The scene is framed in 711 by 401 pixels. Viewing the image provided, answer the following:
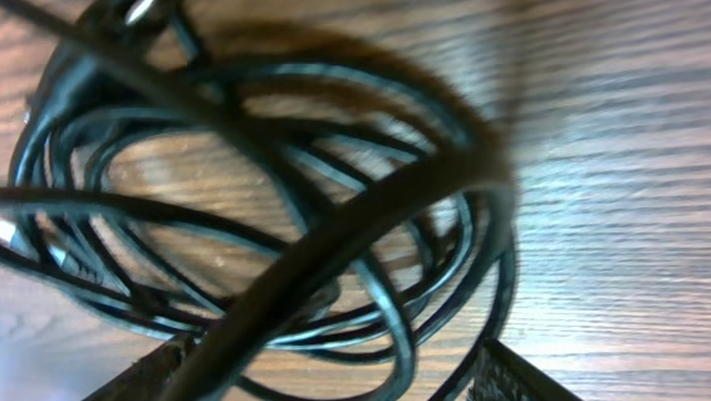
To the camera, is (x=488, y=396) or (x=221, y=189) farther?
(x=221, y=189)

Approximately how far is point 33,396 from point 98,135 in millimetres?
425

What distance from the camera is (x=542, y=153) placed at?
0.09m

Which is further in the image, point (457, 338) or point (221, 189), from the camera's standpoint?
point (457, 338)

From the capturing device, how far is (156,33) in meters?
0.09

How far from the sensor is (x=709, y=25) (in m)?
0.07

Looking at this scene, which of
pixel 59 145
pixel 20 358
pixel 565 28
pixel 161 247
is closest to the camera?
pixel 565 28

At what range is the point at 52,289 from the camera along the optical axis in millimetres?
195

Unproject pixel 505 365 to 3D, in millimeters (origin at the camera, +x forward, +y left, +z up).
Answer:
(78, -29, -32)

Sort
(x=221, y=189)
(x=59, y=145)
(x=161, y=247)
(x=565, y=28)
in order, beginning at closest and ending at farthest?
(x=565, y=28), (x=59, y=145), (x=221, y=189), (x=161, y=247)

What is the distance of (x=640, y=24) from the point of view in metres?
0.07

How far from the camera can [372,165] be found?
0.324 feet

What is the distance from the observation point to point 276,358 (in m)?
0.19

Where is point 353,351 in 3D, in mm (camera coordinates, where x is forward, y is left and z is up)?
(164, 1, -61)

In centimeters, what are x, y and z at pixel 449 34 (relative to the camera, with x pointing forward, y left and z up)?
(7.6, -1.7, 3.1)

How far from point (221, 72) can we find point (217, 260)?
7.9 centimetres

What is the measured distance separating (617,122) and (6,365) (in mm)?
435

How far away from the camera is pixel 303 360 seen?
0.18 metres

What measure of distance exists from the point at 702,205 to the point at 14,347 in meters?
0.38

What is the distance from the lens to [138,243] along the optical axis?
13.9 cm

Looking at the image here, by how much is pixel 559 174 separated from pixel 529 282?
0.04 metres

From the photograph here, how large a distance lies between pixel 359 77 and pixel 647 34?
1.96 inches

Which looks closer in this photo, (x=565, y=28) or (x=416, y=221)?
(x=565, y=28)
